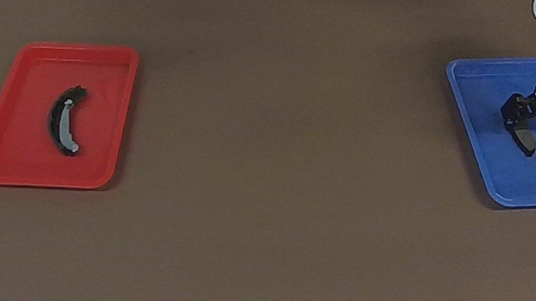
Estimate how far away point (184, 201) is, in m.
0.92
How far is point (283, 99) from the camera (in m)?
1.06
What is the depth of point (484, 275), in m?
0.85
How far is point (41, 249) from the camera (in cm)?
86.0
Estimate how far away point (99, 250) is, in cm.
86.2
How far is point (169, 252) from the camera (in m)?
0.86
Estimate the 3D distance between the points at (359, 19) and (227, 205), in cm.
55.9
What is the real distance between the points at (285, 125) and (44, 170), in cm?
47.4
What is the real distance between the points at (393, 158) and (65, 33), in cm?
77.9
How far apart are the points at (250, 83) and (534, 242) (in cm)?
61.2
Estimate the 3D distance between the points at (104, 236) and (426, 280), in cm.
56.0
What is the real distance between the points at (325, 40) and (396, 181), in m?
0.37
